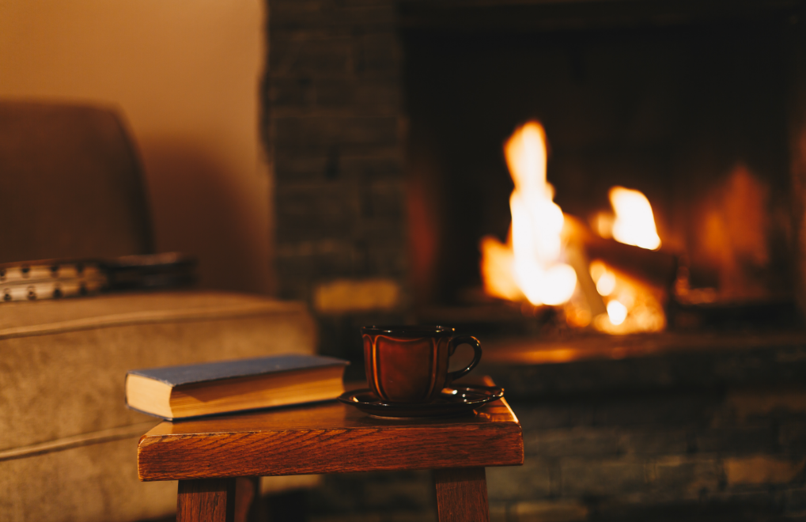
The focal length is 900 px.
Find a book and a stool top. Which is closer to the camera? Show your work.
Book: at (234, 385), depth ~ 84.0 cm
Stool top: at (327, 444), depth ~ 75.7 cm
Comparison: 75.7 < 84.0
Closer: stool top
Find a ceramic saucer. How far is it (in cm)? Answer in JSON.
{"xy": [425, 410], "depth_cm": 78.5}
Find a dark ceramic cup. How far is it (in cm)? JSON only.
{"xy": [413, 361], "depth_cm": 78.6}
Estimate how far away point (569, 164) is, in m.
1.877
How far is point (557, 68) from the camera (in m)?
1.852
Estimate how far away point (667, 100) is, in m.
1.873
